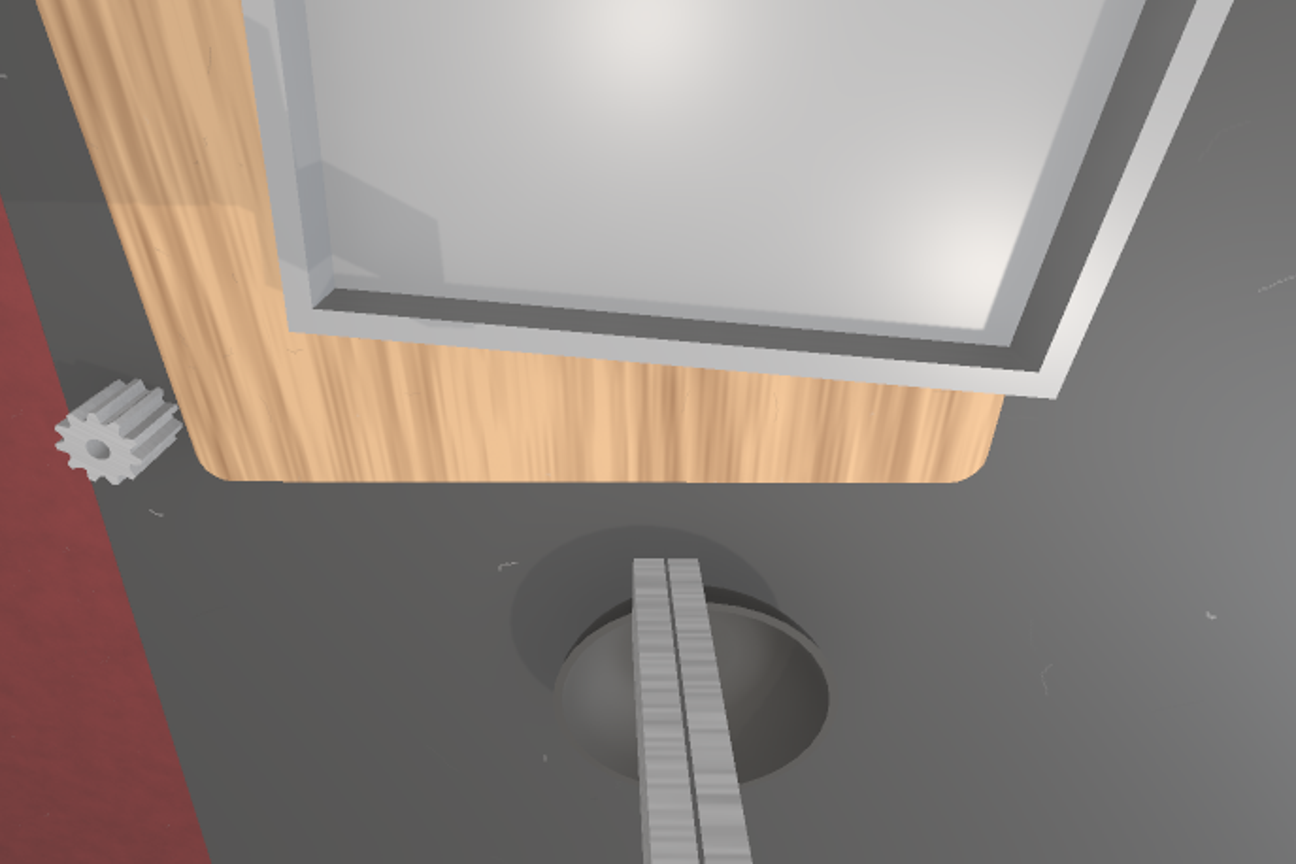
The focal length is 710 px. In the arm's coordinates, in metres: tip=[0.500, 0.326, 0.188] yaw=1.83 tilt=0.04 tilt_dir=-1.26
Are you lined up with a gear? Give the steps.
Gear: at (119, 431)
Spot straight below the gripper: (649, 357)
Offset right in the image: about -0.150 m
Offset up in the image: about -0.015 m
Image right, in the arm's axes = (cos(yaw), sin(yaw)) = (cos(1.83), sin(1.83)) = (-0.256, 0.967)
Image up, in the arm's axes = (-sin(yaw), cos(yaw)) = (-0.967, -0.256)
Move = offset right * image right + offset up * image up = -0.150 * (-0.256, 0.967) + (-0.015) * (-0.967, -0.256) = (0.053, -0.141) m
New position = tip + move = (0.500, 0.326) + (0.053, -0.141) = (0.553, 0.185) m
Distance to move = sqrt(0.053^2 + (-0.141)^2) = 0.151 m
Lined up (within 0.02 m)? 0.151 >= 0.02, so no
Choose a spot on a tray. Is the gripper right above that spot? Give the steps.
Tray: at (723, 153)
Spot straight below the gripper: (649, 357)
Offset right in the image: about 0.017 m
Offset up in the image: about 0.056 m
Image right, in the arm's axes = (cos(yaw), sin(yaw)) = (cos(1.83), sin(1.83)) = (-0.256, 0.967)
Image up, in the arm's axes = (-sin(yaw), cos(yaw)) = (-0.967, -0.256)
Move = offset right * image right + offset up * image up = 0.017 * (-0.256, 0.967) + 0.056 * (-0.967, -0.256) = (-0.059, 0.002) m
New position = tip + move = (0.500, 0.326) + (-0.059, 0.002) = (0.441, 0.328) m
Distance to move = sqrt((-0.059)^2 + 0.002^2) = 0.059 m
Lined up (within 0.02 m)? 0.059 >= 0.02, so no
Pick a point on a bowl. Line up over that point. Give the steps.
Bowl: at (753, 678)
Spot straight below the gripper: (649, 357)
Offset right in the image: about 0.042 m
Offset up in the image: about -0.127 m
Image right, in the arm's axes = (cos(yaw), sin(yaw)) = (cos(1.83), sin(1.83)) = (-0.256, 0.967)
Image up, in the arm's axes = (-sin(yaw), cos(yaw)) = (-0.967, -0.256)
Move = offset right * image right + offset up * image up = 0.042 * (-0.256, 0.967) + (-0.127) * (-0.967, -0.256) = (0.112, 0.073) m
New position = tip + move = (0.500, 0.326) + (0.112, 0.073) = (0.612, 0.399) m
Distance to move = sqrt(0.112^2 + 0.073^2) = 0.134 m
Already lined up (within 0.02 m)? 0.134 >= 0.02, so no
